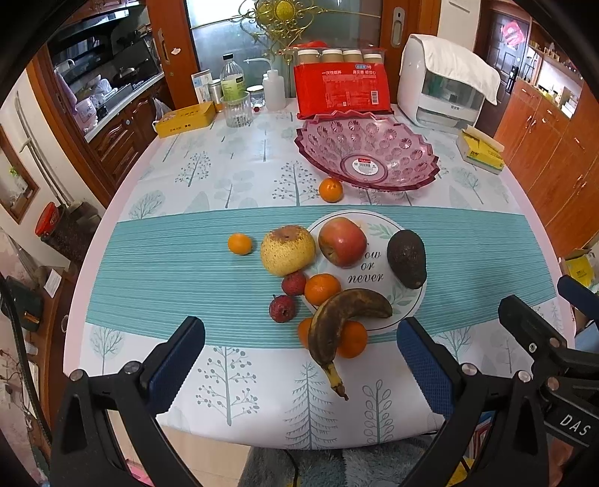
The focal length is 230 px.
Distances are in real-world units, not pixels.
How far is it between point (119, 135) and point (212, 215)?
4.666ft

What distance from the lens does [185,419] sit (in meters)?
0.218

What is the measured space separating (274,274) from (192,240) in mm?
170

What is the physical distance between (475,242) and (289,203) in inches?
14.17

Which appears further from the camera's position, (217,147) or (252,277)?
(217,147)

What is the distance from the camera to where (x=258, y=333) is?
28.2 cm

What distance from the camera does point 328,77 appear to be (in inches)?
18.15

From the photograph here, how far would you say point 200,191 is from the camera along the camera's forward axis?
1.376ft

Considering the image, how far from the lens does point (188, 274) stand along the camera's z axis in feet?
1.076

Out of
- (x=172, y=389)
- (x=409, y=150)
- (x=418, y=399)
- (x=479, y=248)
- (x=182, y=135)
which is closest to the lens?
(x=172, y=389)

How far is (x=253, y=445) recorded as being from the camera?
206mm

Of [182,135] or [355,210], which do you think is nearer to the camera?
[355,210]

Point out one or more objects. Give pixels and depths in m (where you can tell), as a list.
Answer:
- white round mat [378, 232]: 0.355 m
- brown banana [343, 318]: 0.236 m
- white appliance [446, 81]
- yellow pear [287, 250]: 0.273 m
- empty pink glass bowl [365, 156]
- yellow box [185, 120]: 0.541 m

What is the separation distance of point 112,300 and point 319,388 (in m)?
0.369

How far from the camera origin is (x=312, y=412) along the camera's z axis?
22.8 centimetres

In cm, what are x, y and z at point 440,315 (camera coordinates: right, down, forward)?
(20.7, 8.9, 28.0)

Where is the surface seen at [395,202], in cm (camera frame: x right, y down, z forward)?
(17.9, -9.5, 38.9)

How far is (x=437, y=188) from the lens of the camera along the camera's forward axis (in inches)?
16.06
